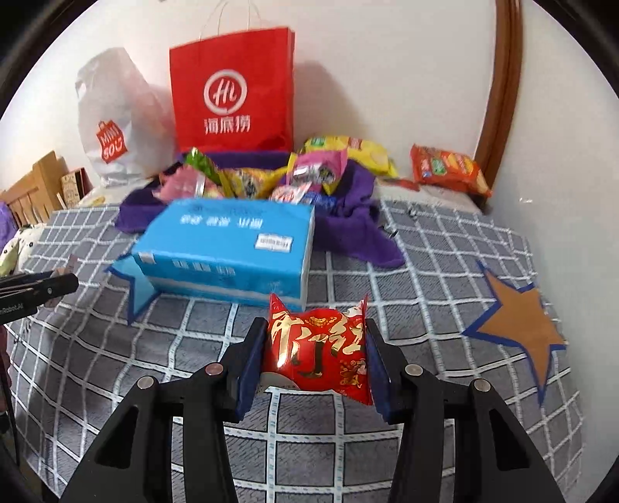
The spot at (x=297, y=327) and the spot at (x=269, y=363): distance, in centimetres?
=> 2.0 cm.
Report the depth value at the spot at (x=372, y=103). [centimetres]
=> 43.8 cm.
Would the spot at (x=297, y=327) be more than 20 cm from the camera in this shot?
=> No.
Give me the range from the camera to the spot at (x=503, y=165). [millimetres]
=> 421 mm.
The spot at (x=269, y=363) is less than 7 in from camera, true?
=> Yes.
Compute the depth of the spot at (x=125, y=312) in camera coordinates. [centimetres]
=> 18.4 cm.
